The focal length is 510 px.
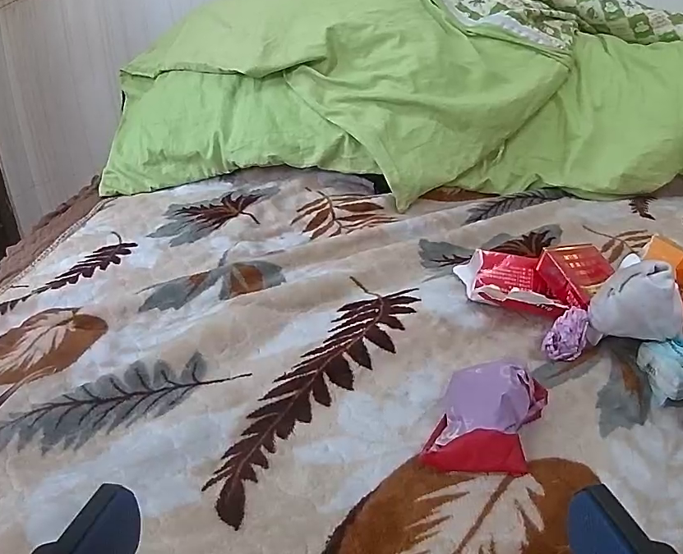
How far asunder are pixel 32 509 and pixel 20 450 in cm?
5.7

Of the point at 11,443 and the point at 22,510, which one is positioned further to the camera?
the point at 11,443

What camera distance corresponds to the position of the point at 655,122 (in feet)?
1.92

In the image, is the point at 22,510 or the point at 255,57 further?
the point at 255,57

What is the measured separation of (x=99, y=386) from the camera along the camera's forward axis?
12.23 inches

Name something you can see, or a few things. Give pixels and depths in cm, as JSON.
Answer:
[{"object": "leaf-patterned bed blanket", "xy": [129, 453], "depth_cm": 25.9}, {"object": "green duvet", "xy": [441, 100], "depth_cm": 58.4}, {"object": "purple-and-red wrapper", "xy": [486, 416], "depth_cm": 23.6}]

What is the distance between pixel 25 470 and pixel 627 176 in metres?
0.72

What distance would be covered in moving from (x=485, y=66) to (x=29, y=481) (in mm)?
664

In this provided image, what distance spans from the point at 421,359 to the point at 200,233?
1.112ft

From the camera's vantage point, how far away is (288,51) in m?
0.60

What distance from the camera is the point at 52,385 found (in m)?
0.32

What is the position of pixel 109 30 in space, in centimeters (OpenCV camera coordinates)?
(-47.6, -52.5, 88.4)

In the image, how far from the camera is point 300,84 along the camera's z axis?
61.3cm

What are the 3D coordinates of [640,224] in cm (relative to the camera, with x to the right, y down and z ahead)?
(35.3, -7.3, 52.7)

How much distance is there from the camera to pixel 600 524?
3.24 inches

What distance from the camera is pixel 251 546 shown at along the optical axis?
0.20 m

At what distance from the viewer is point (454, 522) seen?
0.681 ft

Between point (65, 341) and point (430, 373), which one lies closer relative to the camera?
point (430, 373)
